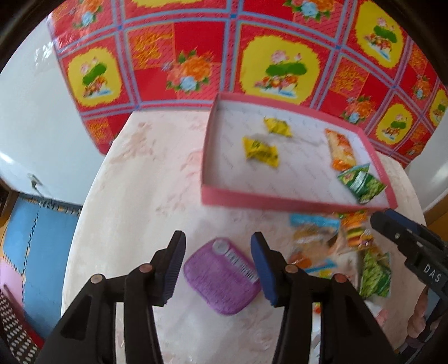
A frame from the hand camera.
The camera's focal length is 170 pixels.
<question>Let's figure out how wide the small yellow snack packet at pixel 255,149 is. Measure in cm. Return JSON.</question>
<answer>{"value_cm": 2.1}</answer>
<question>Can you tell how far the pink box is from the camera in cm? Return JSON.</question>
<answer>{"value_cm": 18.4}</answer>
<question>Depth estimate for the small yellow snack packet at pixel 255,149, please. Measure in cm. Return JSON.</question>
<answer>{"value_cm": 18.1}</answer>
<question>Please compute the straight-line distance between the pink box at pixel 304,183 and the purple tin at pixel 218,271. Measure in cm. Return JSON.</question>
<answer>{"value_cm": 13.9}</answer>
